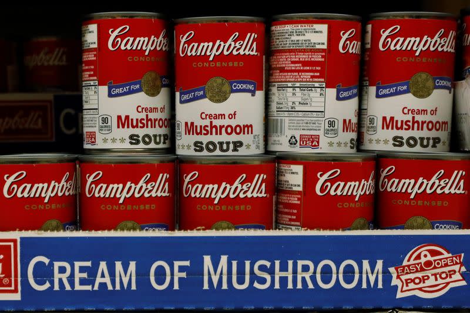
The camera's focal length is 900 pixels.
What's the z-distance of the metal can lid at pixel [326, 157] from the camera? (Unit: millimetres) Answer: About 629mm.
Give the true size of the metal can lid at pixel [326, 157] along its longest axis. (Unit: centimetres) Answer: About 6.8cm.
